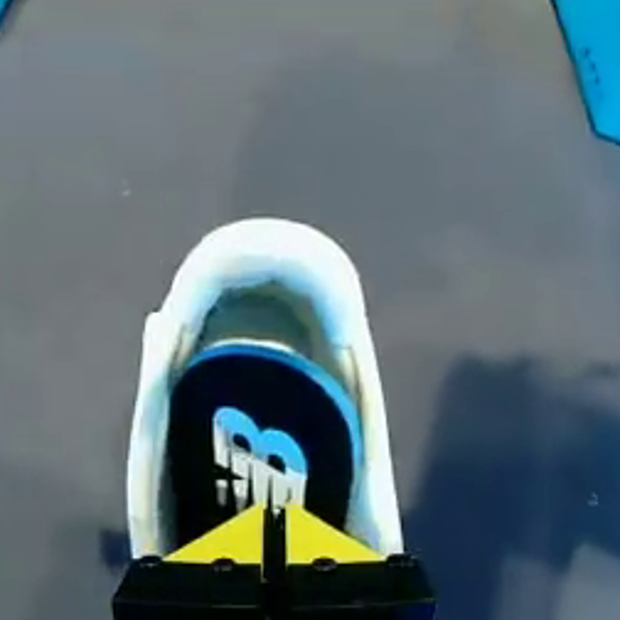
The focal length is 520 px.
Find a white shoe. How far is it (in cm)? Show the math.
Position in the image: (298, 444)
Endpoints: (140, 389), (381, 386)
Apparent size = √((381 − 140)² + (389 − 386)²) = 241 px
Actual size ≈ 6.7 cm
Depth = focal length × actual size ÷ apparent size = 520 × 6.7 ÷ 241 = 14.5 cm
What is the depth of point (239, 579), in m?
0.075
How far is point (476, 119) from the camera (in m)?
0.283
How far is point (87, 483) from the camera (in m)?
0.209
